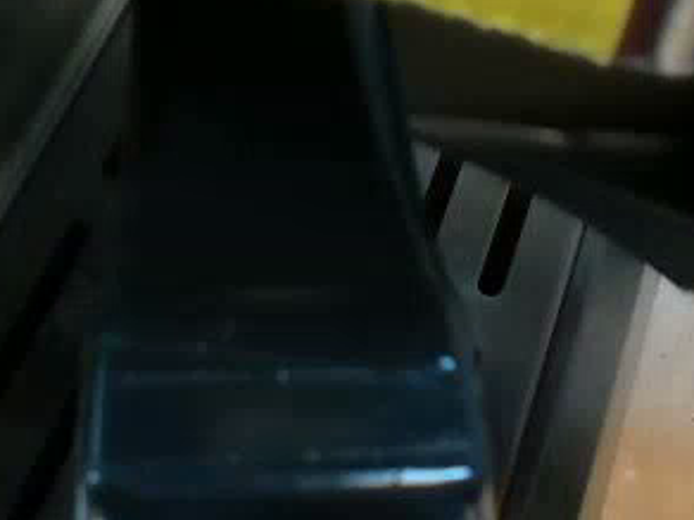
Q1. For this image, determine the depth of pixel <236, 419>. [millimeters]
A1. ~87 millimeters

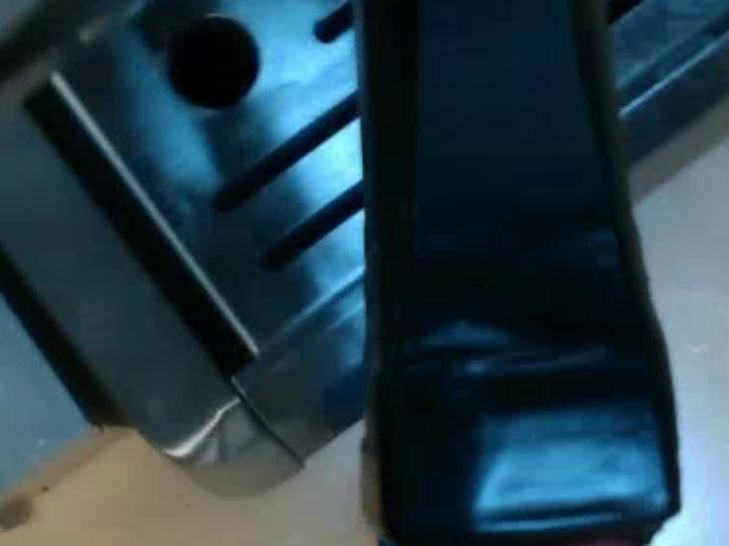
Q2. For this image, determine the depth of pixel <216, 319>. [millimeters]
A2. ~242 millimeters

